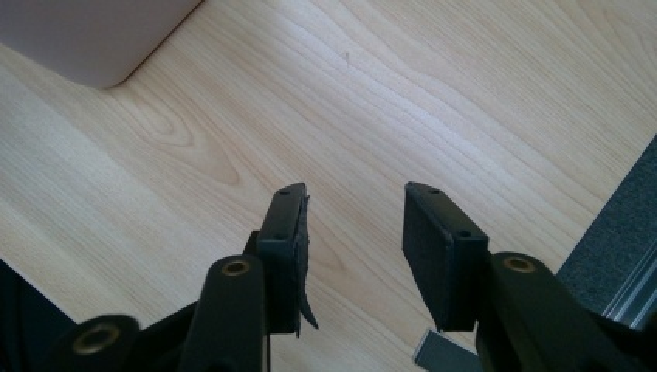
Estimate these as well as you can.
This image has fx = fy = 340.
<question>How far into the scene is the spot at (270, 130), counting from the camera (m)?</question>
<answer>0.202</answer>
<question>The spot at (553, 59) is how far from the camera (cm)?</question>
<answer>21.2</answer>
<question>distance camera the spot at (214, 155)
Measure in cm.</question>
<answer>20.0</answer>
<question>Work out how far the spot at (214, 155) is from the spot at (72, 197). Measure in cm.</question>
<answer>8.6</answer>
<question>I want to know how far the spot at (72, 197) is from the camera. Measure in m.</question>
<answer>0.195</answer>
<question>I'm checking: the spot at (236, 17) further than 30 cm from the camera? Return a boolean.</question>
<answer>False</answer>
